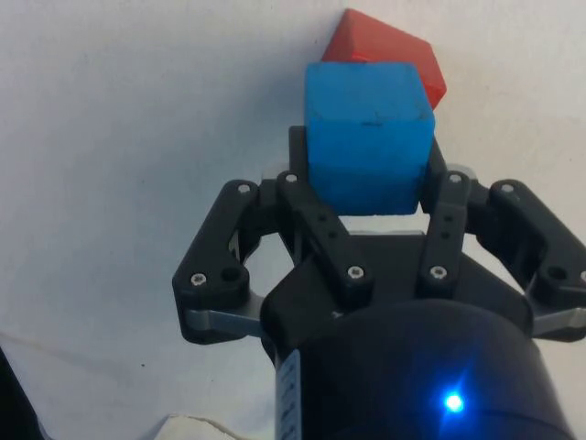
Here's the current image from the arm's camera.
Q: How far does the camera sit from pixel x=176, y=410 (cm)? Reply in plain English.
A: Looking through the camera, pixel x=176, y=410 is about 56 cm away.
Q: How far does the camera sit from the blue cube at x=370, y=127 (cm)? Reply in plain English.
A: Looking through the camera, the blue cube at x=370, y=127 is about 19 cm away.
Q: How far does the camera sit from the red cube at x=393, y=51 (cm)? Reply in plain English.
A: Looking through the camera, the red cube at x=393, y=51 is about 27 cm away.
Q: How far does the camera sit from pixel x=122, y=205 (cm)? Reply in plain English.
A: Looking through the camera, pixel x=122, y=205 is about 38 cm away.
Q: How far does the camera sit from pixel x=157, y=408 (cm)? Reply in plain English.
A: Looking through the camera, pixel x=157, y=408 is about 56 cm away.
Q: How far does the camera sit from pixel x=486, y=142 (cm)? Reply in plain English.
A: Looking through the camera, pixel x=486, y=142 is about 34 cm away.
